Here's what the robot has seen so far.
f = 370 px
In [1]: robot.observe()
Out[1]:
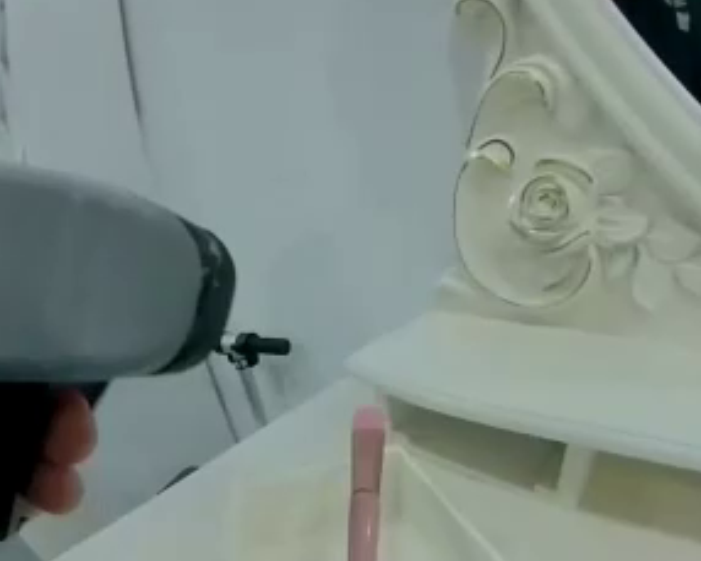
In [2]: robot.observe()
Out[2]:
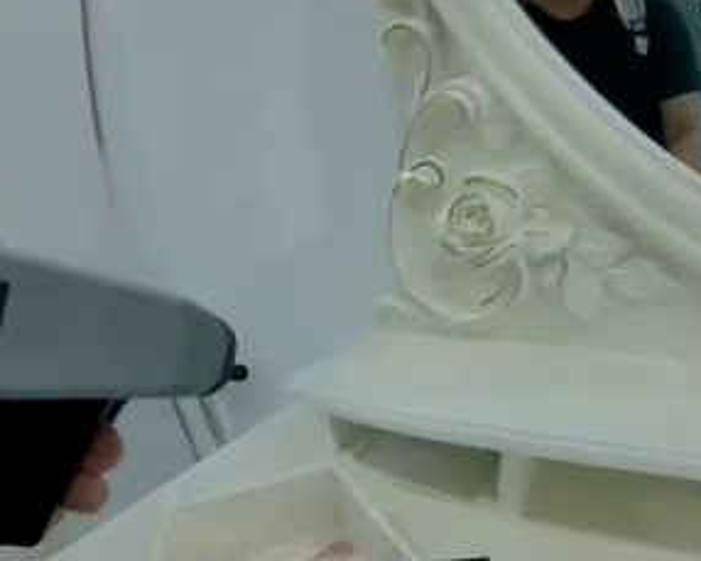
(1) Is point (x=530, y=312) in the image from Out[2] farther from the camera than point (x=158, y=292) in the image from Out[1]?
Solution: Yes
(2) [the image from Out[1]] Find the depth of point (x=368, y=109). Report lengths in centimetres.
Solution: 40.2
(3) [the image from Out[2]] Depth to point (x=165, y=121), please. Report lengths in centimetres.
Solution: 58.9
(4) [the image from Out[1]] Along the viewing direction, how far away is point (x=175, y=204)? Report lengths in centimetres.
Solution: 74.5
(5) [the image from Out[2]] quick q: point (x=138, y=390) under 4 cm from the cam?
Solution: No
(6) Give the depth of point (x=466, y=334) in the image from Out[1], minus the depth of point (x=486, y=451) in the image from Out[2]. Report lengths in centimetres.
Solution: 4.2
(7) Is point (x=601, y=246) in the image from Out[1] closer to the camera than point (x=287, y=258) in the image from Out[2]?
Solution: Yes
